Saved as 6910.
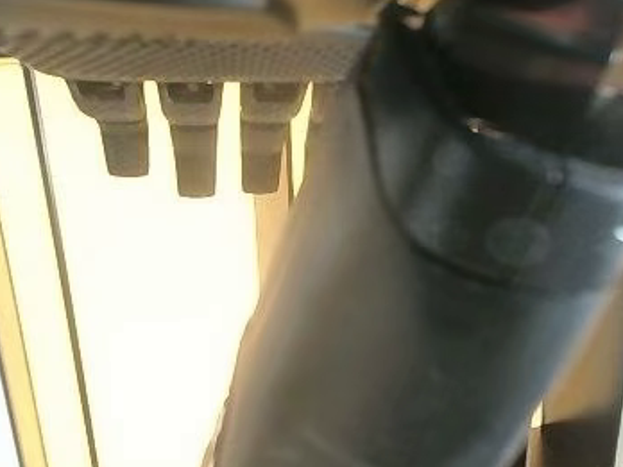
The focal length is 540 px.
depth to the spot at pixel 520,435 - 0.07m
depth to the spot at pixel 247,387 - 0.07m
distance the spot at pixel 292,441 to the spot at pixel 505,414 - 0.03m
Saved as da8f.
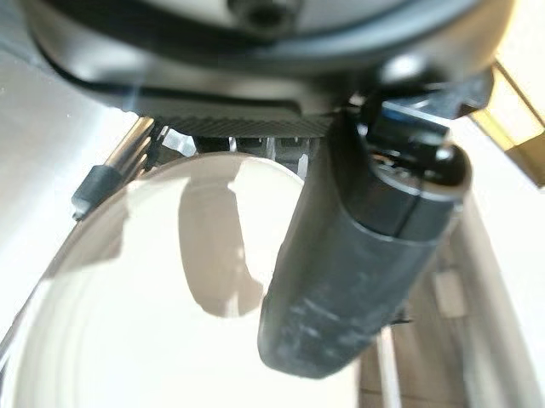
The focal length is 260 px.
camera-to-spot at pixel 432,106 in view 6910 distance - 0.05m
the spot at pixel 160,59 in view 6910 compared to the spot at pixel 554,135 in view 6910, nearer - the spot at pixel 554,135 in view 6910
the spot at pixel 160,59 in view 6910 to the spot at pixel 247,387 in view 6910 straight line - 0.05m
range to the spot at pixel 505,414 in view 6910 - 0.06m
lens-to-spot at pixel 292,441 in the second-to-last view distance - 0.07m
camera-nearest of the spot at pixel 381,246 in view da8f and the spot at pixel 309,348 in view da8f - the spot at pixel 381,246 in view da8f
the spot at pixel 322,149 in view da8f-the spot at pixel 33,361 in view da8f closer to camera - the spot at pixel 322,149 in view da8f
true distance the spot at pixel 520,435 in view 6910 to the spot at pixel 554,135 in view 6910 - 0.03m
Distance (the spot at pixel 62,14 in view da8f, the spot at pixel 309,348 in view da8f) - 0.09m
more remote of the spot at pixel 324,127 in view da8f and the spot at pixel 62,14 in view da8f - the spot at pixel 324,127 in view da8f
